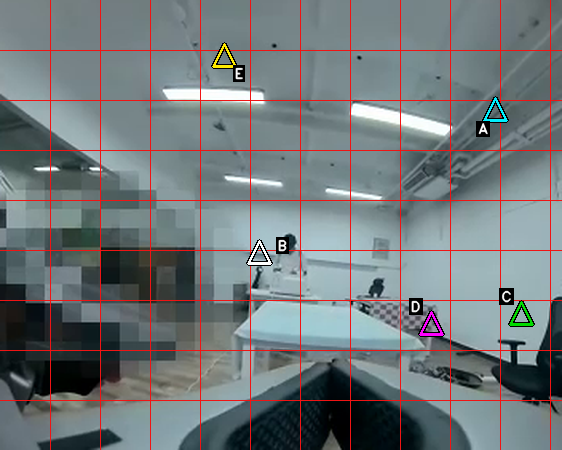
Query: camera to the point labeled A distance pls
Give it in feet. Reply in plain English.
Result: Close to 7.1ft.
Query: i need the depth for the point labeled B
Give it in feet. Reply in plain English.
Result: Close to 18.7ft.
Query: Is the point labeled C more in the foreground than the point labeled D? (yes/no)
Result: yes
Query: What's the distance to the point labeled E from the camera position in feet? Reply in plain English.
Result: The depth is 9.5ft.
